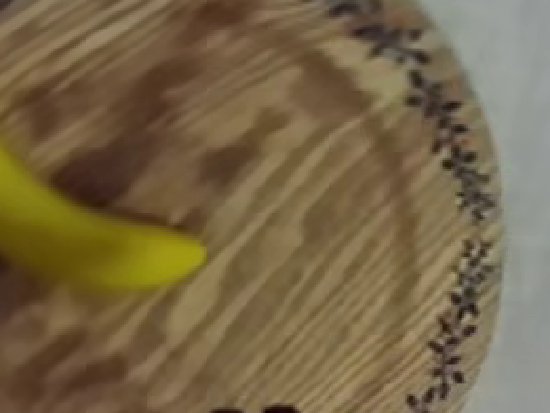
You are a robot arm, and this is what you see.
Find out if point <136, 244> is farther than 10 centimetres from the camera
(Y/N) Y.
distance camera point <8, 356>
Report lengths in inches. Approximately 10.1 inches.
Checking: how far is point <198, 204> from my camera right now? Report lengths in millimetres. Somewhere near 276 millimetres.
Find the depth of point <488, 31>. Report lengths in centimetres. About 31.3 centimetres from the camera.
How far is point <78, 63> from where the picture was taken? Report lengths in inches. About 9.9 inches from the camera.
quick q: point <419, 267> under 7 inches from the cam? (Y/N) N.
